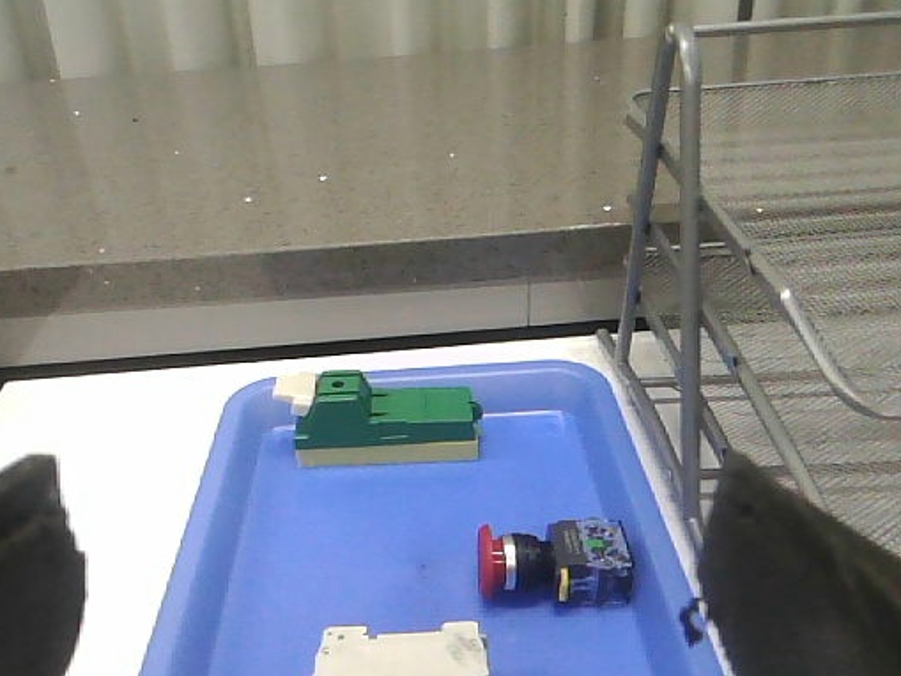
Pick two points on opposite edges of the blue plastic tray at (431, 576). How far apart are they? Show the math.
Physical size ≈ 25.4 cm
Opposite edges: (172, 576), (684, 576)
Apparent size = 684 - 172 = 512 px
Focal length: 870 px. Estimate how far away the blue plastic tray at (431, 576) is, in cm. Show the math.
Distance from the camera = focal length × physical size / apparent size = 870 × 25.4 / 512 = 43.2 cm
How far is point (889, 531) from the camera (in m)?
0.470
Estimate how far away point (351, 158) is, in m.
0.820
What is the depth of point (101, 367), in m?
0.692
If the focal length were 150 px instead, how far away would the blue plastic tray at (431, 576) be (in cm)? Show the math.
Distance from the camera = focal length × physical size / apparent size = 150 × 25.4 / 512 = 7.4 cm
